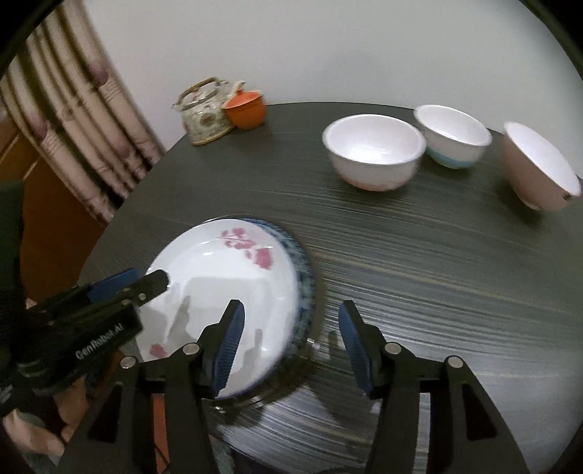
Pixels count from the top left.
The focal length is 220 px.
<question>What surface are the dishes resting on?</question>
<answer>A dark wooden table</answer>
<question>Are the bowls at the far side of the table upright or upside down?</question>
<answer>Upright</answer>
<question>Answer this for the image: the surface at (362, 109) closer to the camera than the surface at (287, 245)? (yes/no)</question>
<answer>No</answer>
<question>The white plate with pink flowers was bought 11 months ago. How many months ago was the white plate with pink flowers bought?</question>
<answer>The white plate with pink flowers was bought 11 months ago.</answer>
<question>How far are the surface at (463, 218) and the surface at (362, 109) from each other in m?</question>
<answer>Looks like 0.299 meters.</answer>
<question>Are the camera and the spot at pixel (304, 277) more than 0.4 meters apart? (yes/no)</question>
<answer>No</answer>
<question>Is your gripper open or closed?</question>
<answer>Open</answer>
